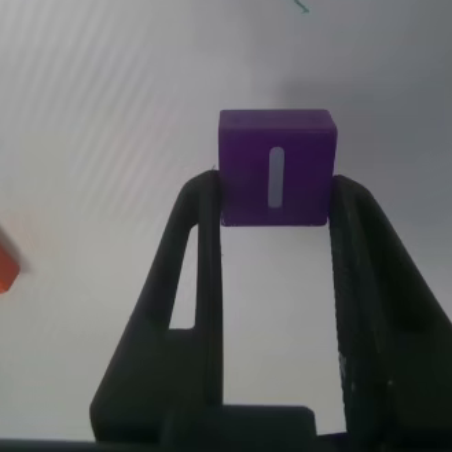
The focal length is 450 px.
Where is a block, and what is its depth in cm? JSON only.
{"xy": [276, 143], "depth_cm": 11.5}
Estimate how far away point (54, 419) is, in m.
0.257
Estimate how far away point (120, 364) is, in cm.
7.5
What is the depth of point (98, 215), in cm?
18.6
